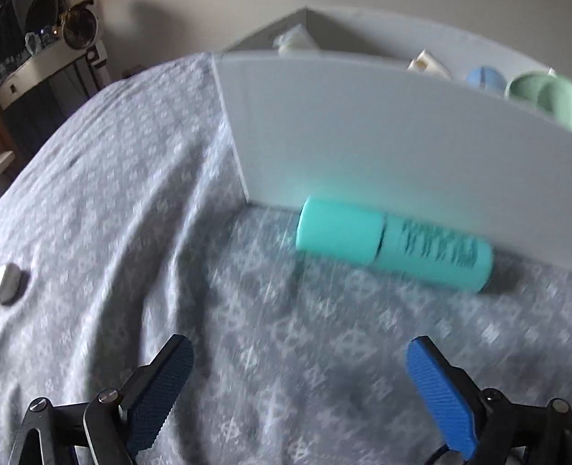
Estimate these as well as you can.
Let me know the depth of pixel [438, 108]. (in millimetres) 112
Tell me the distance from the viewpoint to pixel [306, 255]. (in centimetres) 18.3
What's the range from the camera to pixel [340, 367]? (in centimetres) 13.6
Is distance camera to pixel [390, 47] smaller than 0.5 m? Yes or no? yes
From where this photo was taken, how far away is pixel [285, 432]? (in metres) 0.116
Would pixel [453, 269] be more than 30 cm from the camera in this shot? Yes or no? no
